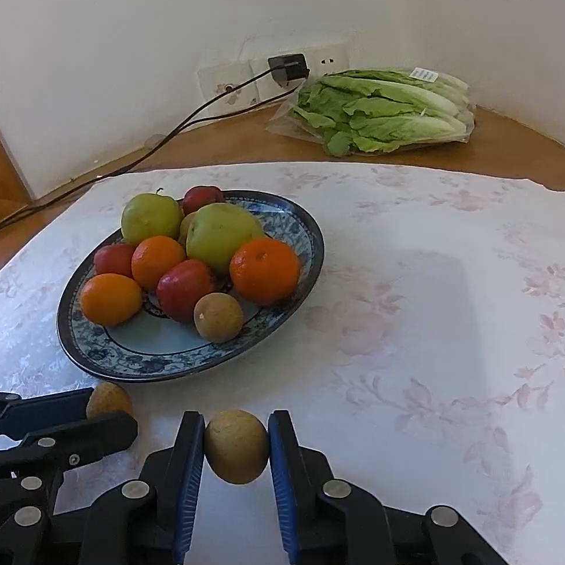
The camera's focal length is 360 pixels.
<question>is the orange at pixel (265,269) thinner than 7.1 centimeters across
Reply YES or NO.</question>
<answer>YES.</answer>
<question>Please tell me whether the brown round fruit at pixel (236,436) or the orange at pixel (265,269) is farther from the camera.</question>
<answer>orange</answer>
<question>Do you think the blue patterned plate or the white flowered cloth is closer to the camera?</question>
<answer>white flowered cloth</answer>
